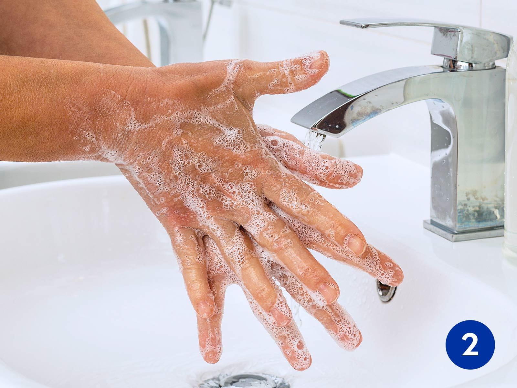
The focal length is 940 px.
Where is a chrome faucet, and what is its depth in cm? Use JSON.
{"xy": [451, 121], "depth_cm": 58.6}
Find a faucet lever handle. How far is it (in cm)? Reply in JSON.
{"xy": [451, 38], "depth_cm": 56.2}
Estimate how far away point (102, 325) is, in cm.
65.2
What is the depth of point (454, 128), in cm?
58.5
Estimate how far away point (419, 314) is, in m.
0.577
